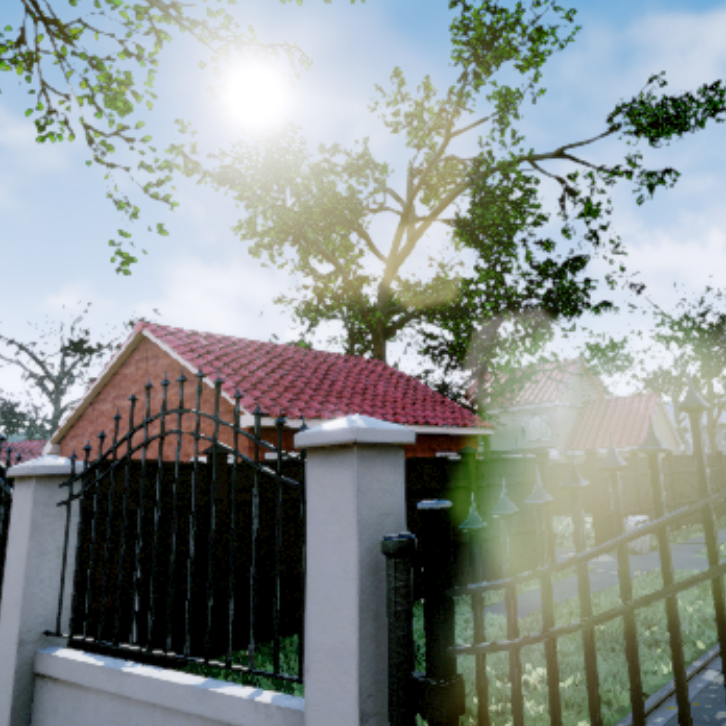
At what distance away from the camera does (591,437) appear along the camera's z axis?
4025 centimetres

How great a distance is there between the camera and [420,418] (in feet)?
71.2

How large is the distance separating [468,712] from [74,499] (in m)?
3.91

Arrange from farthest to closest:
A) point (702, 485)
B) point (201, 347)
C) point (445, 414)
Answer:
point (445, 414)
point (201, 347)
point (702, 485)

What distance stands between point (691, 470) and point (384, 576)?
76.1ft

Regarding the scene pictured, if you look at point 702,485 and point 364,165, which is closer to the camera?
point 702,485

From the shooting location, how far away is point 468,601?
11605mm

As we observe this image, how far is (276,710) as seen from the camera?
3595mm

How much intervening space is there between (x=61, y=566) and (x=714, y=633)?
762 cm

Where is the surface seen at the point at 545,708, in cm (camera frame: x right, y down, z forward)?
(171, 314, 618)

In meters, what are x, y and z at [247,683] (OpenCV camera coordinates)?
(-1.15, 3.40, 7.75)

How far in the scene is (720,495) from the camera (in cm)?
217

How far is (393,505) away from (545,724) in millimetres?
3905

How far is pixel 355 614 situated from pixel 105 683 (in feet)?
7.85

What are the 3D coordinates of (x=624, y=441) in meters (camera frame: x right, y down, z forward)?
(15.72, 4.64, 38.26)

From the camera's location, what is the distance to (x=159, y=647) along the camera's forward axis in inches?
337

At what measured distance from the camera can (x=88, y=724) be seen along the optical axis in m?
4.84

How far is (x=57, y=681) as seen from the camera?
17.1ft

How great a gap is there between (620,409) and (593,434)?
8.63 ft

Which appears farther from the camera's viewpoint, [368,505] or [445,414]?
[445,414]

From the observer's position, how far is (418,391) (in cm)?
2534

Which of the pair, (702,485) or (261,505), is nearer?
(702,485)

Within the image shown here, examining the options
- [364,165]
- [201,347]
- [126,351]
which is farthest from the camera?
[364,165]
